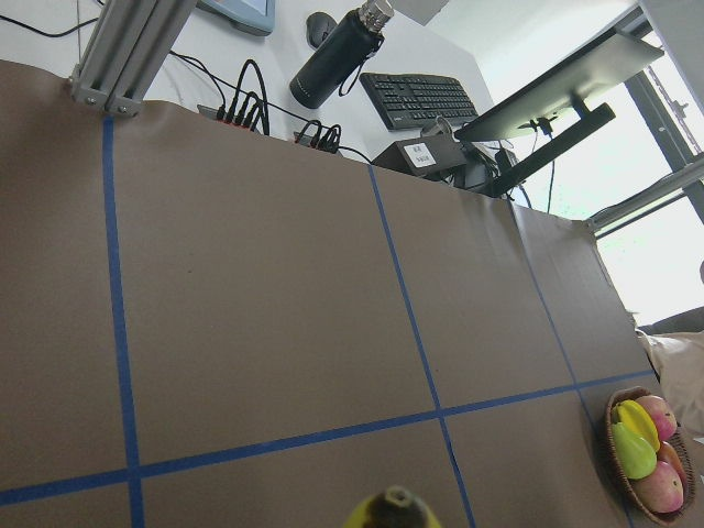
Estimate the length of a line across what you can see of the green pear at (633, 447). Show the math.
Real span: about 5.5 cm
Edge pixels: (617, 456), (647, 441)
Span in pixels = sqrt((647 - 617)^2 + (456 - 441)^2) = 34 px
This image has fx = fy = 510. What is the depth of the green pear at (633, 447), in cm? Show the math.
Depth = focal length * real span / span in pixels = 510 * 5.5 / 34 = 82.5 cm
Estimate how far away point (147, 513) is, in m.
0.41
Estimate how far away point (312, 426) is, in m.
0.54
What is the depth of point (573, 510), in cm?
77.3
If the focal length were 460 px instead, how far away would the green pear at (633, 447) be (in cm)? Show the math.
Depth = focal length * real span / span in pixels = 460 * 5.5 / 34 = 74.4 cm
